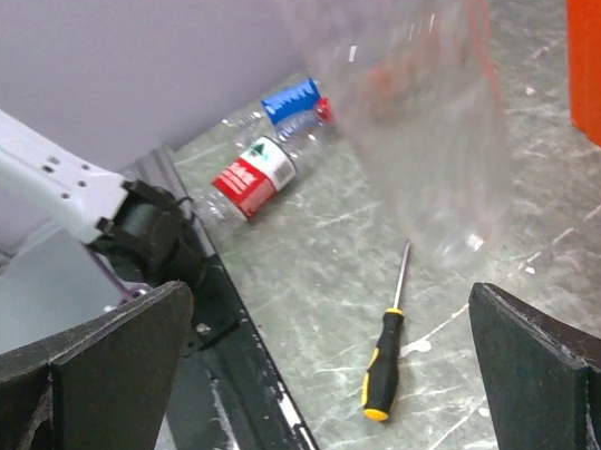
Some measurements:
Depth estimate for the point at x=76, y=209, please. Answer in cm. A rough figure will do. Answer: 46 cm, roughly.
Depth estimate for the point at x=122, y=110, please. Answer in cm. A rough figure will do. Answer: 74 cm, roughly.
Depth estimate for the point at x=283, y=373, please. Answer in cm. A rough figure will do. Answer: 48 cm, roughly.
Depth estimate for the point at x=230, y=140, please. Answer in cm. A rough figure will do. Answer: 75 cm, roughly.
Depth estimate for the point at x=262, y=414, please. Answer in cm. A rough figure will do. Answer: 46 cm, roughly.
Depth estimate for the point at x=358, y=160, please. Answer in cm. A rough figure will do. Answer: 62 cm, roughly.
